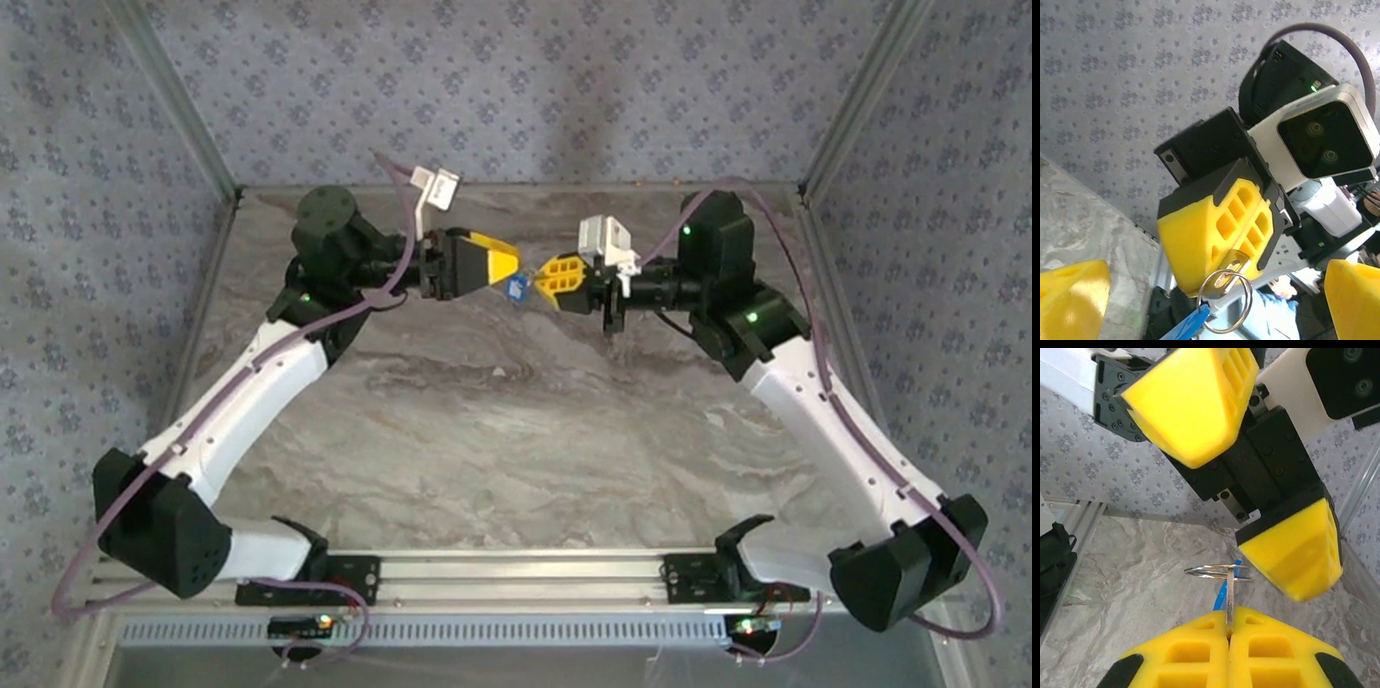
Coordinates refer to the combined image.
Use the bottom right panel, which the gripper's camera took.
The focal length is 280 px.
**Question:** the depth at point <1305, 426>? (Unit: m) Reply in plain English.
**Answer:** Roughly 0.158 m.

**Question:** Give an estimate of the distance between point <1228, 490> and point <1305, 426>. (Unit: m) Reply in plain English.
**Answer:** They're about 0.060 m apart.

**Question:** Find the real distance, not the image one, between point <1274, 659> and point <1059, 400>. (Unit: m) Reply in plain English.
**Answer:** Just about 0.737 m.

